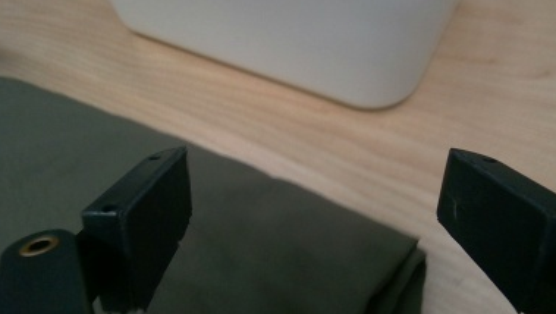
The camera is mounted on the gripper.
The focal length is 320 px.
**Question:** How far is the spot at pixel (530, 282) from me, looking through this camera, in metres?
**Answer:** 0.065m

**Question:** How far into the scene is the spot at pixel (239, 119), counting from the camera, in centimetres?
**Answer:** 21.0cm

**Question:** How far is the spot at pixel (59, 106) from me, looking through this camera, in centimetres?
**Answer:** 21.1cm

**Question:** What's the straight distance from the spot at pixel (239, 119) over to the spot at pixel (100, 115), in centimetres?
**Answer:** 8.9cm

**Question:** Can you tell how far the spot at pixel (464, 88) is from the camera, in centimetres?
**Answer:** 20.7cm

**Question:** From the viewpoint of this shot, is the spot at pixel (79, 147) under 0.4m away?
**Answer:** yes

